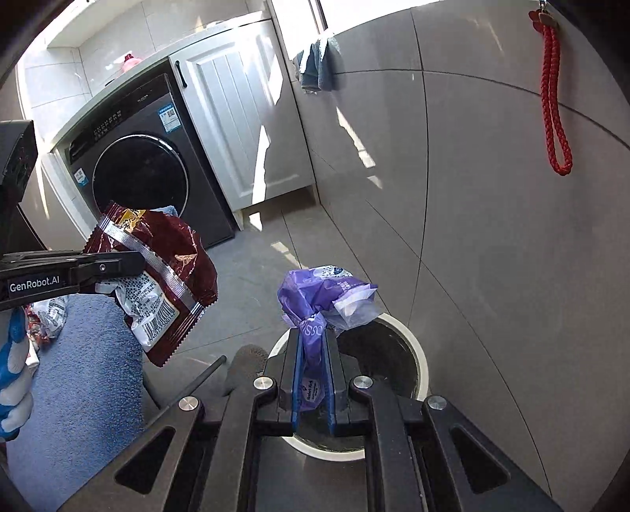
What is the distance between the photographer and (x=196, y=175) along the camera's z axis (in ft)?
2.795

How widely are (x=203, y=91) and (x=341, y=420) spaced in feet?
3.364

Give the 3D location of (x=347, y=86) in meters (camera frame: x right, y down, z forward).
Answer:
(0.070, -0.360, 0.359)

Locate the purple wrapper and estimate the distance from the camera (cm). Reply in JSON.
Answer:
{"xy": [327, 295], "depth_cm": 13.7}

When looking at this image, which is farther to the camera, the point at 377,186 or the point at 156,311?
the point at 377,186

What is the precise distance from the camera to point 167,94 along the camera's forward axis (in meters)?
0.592

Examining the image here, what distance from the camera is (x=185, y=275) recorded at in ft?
0.522

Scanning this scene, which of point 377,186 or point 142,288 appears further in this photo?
point 377,186

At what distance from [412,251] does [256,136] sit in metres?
0.787

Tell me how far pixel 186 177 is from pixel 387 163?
0.806 m

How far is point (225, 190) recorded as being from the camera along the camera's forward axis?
0.974 metres

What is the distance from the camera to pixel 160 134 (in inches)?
26.86

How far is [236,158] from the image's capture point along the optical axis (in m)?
0.890

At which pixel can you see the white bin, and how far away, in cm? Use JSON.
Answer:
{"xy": [417, 355], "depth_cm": 32.0}

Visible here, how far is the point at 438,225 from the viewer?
300mm

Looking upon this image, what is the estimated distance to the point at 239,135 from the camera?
0.825 m

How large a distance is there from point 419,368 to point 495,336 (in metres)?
0.122

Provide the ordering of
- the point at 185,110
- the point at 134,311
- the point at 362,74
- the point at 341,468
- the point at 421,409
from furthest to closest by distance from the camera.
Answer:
1. the point at 185,110
2. the point at 341,468
3. the point at 362,74
4. the point at 134,311
5. the point at 421,409

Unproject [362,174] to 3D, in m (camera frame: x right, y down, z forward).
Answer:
(0.117, -0.224, 0.503)
